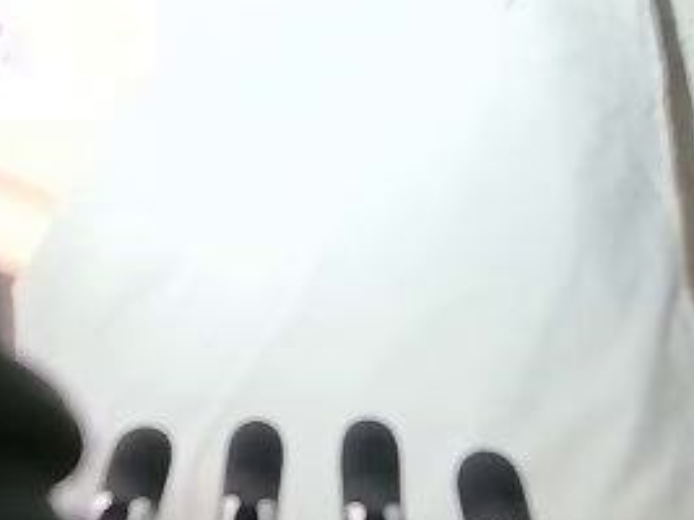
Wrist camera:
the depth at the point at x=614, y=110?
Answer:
47.6 centimeters.
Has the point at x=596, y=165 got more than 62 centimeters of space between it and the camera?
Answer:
Nope.
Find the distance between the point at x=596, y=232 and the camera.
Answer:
45.5 centimeters.
